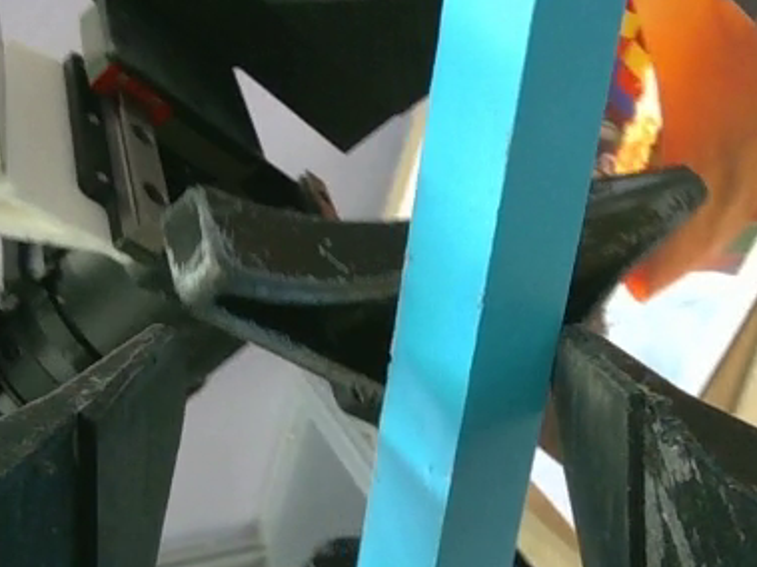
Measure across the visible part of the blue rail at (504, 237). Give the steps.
Physical size ≈ 2.5 cm
Opposite edges: (412, 222), (576, 249)
Size in the image = √((576 − 412)² + (249 − 222)²) = 166 px
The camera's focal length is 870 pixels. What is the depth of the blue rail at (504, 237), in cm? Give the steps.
Distance from the camera = focal length × physical size / size in the image = 870 × 2.5 / 166 = 13.1 cm
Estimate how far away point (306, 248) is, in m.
0.155
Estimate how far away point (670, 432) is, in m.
0.095
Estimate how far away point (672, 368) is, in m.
0.495
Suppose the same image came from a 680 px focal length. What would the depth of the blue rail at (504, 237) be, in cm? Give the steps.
Distance from the camera = focal length × physical size / size in the image = 680 × 2.5 / 166 = 10.2 cm
